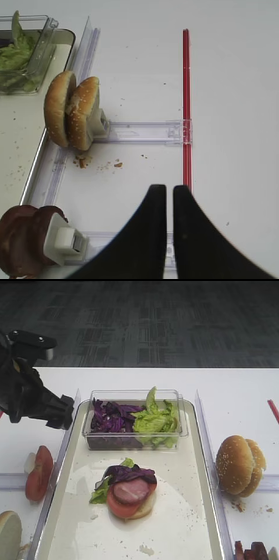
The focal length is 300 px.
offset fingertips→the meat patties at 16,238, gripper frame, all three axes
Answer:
Measured from the fingertips in the gripper frame, the meat patties at 16,238 lies 13.2 centimetres to the left, 11.7 centimetres down and 10.0 centimetres forward.
